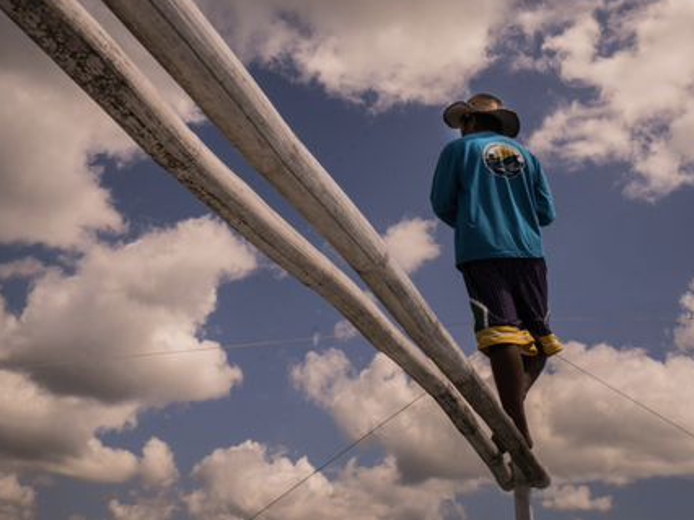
### Is distance camera to pixel [476, 189] smaller than 700 centimetres? Yes or no?
yes

### How long would a straight line from the wide-brim hat seen at [484, 108] to the dark shorts seen at [510, 304] be? Answer in centimeters.
110 centimetres

### What is the true 3D distance from the blue hoodie seen at [492, 198] to the man seen at [500, 243]? Answer in centimeters.
22 centimetres

### Let me know the depth of the wide-brim hat. Answer in centimeters.
360 centimetres

### So how far away from us is the dark shorts in this picture? Answer in centimeters.
303 centimetres

### distance camera the man
Answer in centimeters.
306 centimetres

